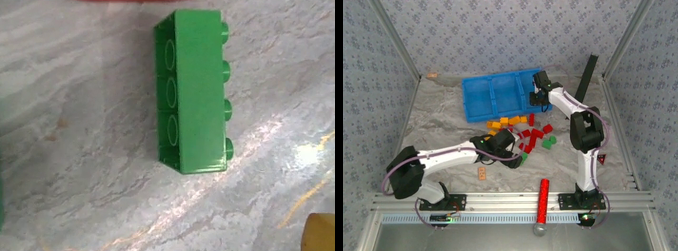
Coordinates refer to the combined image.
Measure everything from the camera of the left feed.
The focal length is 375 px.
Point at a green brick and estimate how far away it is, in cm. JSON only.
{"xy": [193, 91], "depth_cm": 14.3}
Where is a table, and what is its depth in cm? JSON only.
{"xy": [308, 10], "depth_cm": 18.8}
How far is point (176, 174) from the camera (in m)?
0.174
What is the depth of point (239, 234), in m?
0.179
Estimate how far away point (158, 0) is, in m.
0.170
